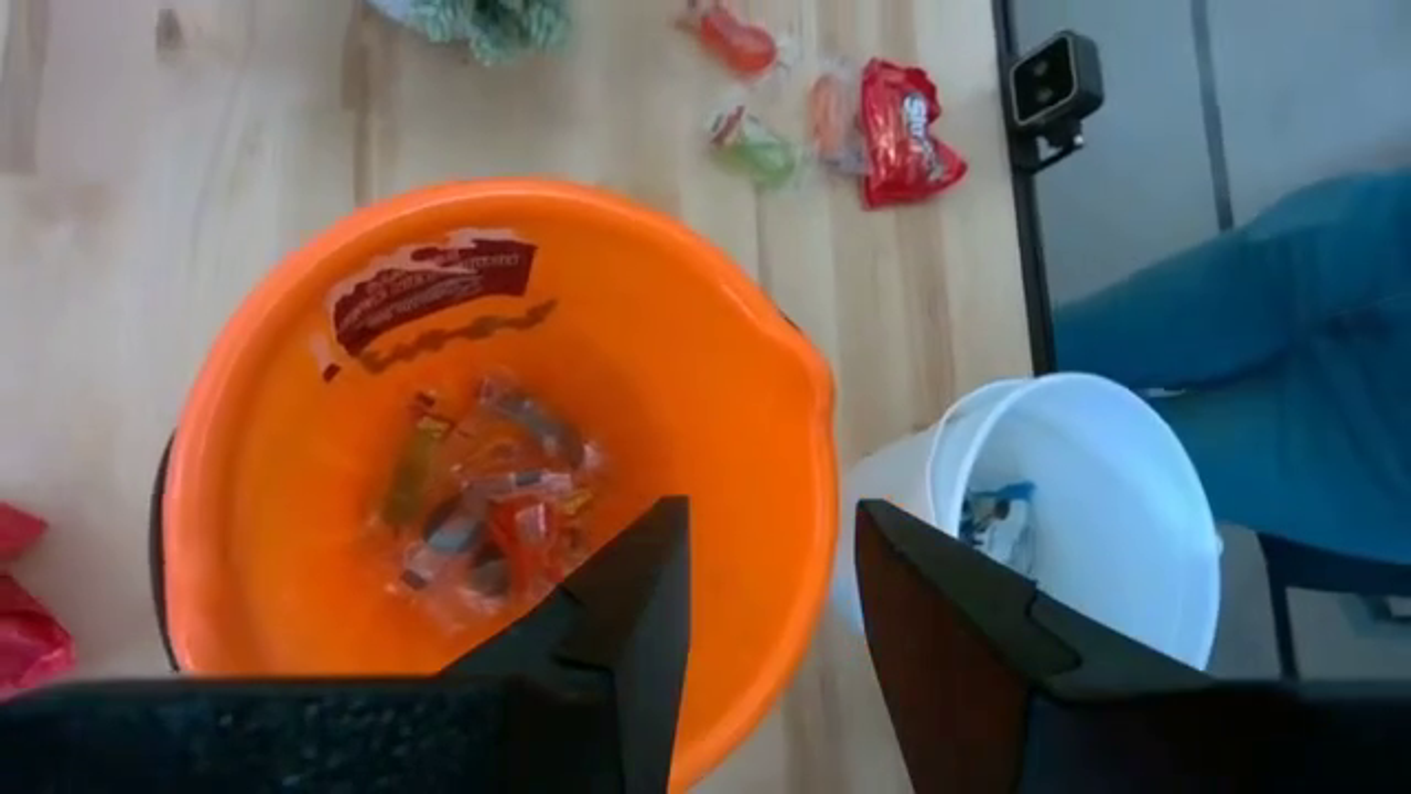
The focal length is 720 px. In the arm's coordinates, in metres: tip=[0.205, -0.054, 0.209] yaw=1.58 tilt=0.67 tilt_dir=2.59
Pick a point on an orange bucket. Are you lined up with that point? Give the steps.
Orange bucket: pixel (536, 279)
Where the gripper would land, going straight down: (558, 544)
Gap right in the picture: about -0.021 m
Gap up in the picture: about 0.083 m
Picture right, in the arm's axes = (cos(yaw), sin(yaw)) = (cos(1.58), sin(1.58)) = (-0.009, 1.000)
Picture up, in the arm's axes = (-sin(yaw), cos(yaw)) = (-1.000, -0.009)
Move = gap right * picture right + gap up * picture up = -0.021 * (-0.009, 1.000) + 0.083 * (-1.000, -0.009) = (-0.083, -0.022) m
Goal = tip + move = (0.205, -0.054) + (-0.083, -0.022) = (0.122, -0.076) m
Length of the move = sqrt((-0.083)^2 + (-0.022)^2) = 0.086 m
Lined up (within 0.02 m)? 0.086 >= 0.02, so no
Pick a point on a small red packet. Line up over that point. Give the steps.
Small red packet: pixel (23, 528)
Where the gripper would land, going straight down: (558, 544)
Gap right in the picture: about -0.170 m
Gap up in the picture: about 0.005 m
Picture right, in the arm's axes = (cos(yaw), sin(yaw)) = (cos(1.58), sin(1.58)) = (-0.009, 1.000)
Picture up, in the arm's axes = (-sin(yaw), cos(yaw)) = (-1.000, -0.009)
Move = gap right * picture right + gap up * picture up = -0.170 * (-0.009, 1.000) + 0.005 * (-1.000, -0.009) = (-0.003, -0.170) m
Goal = tip + move = (0.205, -0.054) + (-0.003, -0.170) = (0.202, -0.224) m
Length of the move = sqrt((-0.003)^2 + (-0.170)^2) = 0.170 m
Lined up before moving (within 0.02 m)? 0.170 >= 0.02, so no
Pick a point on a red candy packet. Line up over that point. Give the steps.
Red candy packet: pixel (918, 166)
Where the gripper would land, going straight down: (558, 544)
Gap right in the picture: about 0.199 m
Gap up in the picture: about 0.212 m
Picture right, in the arm's axes = (cos(yaw), sin(yaw)) = (cos(1.58), sin(1.58)) = (-0.009, 1.000)
Picture up, in the arm's axes = (-sin(yaw), cos(yaw)) = (-1.000, -0.009)
Move = gap right * picture right + gap up * picture up = 0.199 * (-0.009, 1.000) + 0.212 * (-1.000, -0.009) = (-0.214, 0.197) m
Goal = tip + move = (0.205, -0.054) + (-0.214, 0.197) = (-0.009, 0.143) m
Length of the move = sqrt((-0.214)^2 + 0.197^2) = 0.291 m
Lined up before moving (within 0.02 m)? 0.291 >= 0.02, so no
